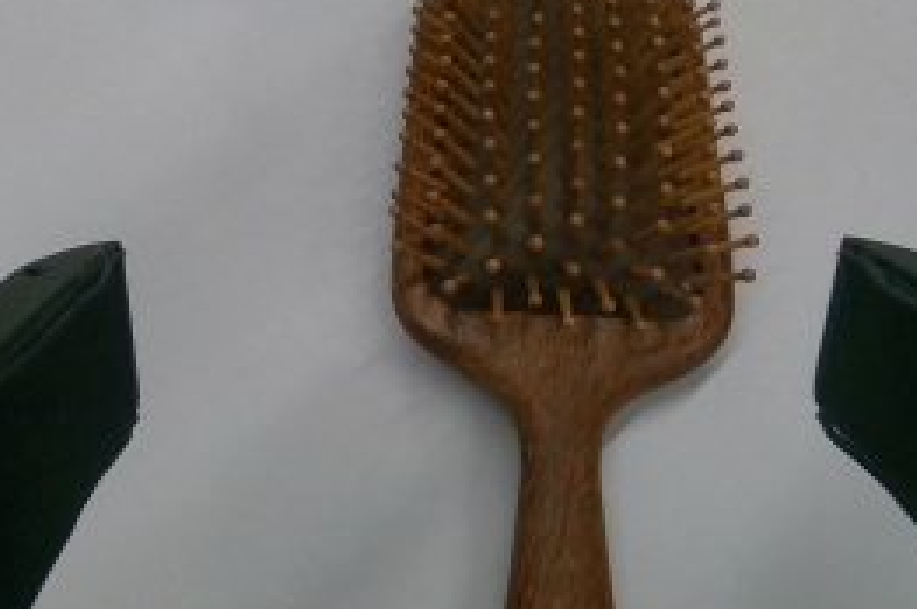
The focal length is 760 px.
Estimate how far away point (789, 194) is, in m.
0.208
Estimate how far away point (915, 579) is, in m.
0.161
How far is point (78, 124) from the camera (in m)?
0.234
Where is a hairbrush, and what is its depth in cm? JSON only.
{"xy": [565, 274], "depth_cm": 17.8}
